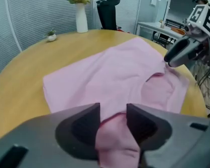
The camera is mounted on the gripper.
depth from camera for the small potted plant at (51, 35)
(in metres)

0.386 metres

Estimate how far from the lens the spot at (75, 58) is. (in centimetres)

28.1 centimetres

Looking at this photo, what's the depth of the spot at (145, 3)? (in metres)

0.939 metres

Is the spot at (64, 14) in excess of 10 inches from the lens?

Yes

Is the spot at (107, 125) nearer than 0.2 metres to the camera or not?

Yes

